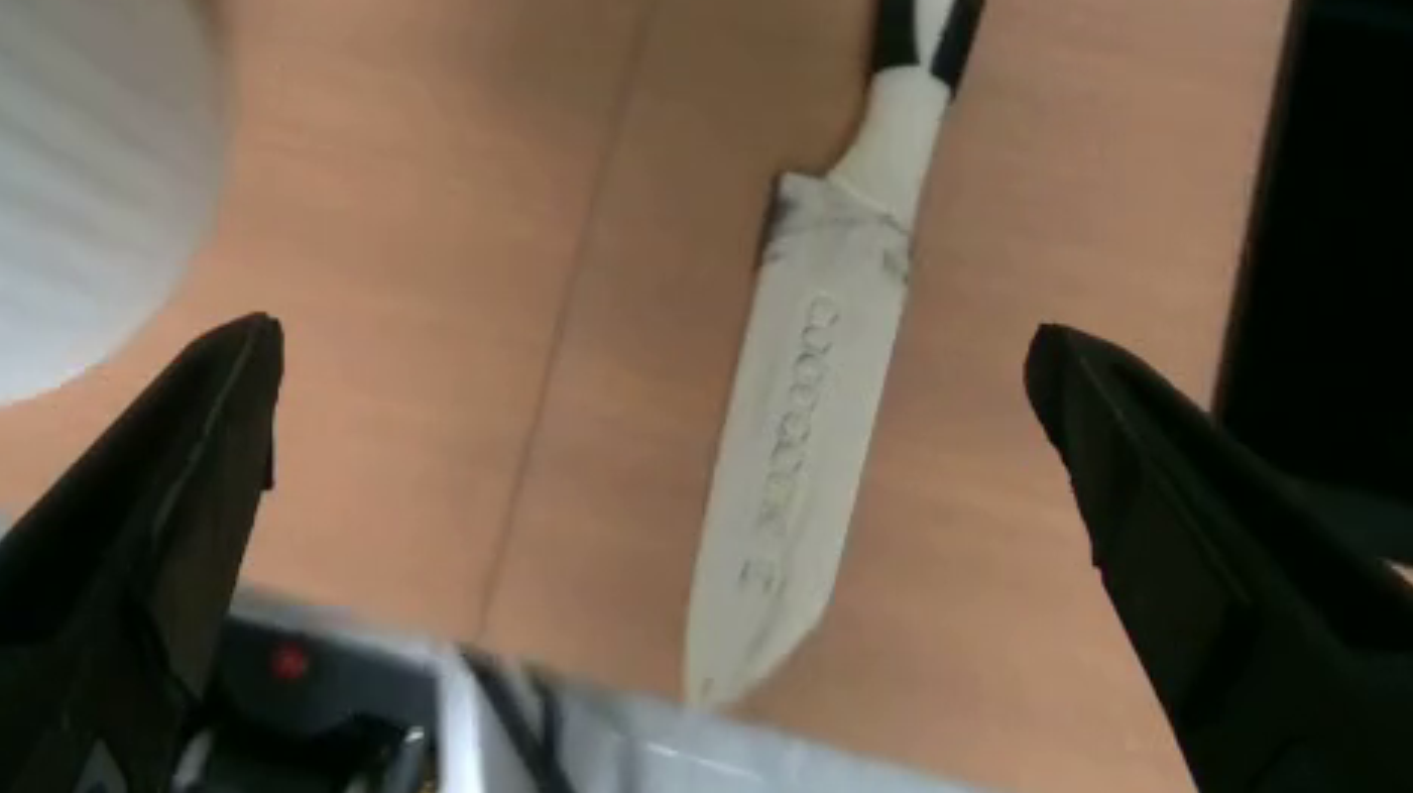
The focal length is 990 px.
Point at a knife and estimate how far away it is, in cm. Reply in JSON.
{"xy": [839, 376], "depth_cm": 29.7}
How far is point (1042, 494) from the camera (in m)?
0.305
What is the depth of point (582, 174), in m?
0.321
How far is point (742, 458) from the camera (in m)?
0.299
